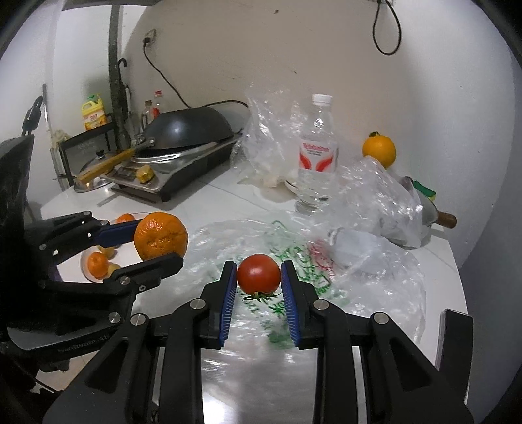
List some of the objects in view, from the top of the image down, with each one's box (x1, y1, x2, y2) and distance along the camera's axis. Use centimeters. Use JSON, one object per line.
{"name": "clear plastic bag", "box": [230, 84, 307, 187], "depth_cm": 35.2}
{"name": "clear plastic bottle", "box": [152, 90, 169, 118], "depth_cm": 66.6}
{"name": "clear plastic bottle", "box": [296, 94, 338, 213], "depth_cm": 28.0}
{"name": "orange fruit", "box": [362, 132, 396, 168], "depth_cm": 41.1}
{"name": "gas stove", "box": [104, 135, 240, 203], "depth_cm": 39.4}
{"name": "metal pot lid", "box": [131, 142, 218, 164], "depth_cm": 47.1}
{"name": "metal pot lid", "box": [73, 150, 116, 193], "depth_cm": 58.8}
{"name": "clear plastic bag", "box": [317, 156, 423, 248], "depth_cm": 23.1}
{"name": "orange fruit", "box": [134, 212, 188, 260], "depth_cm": 13.3}
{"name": "clear plastic bag", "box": [133, 212, 426, 424], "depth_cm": 15.7}

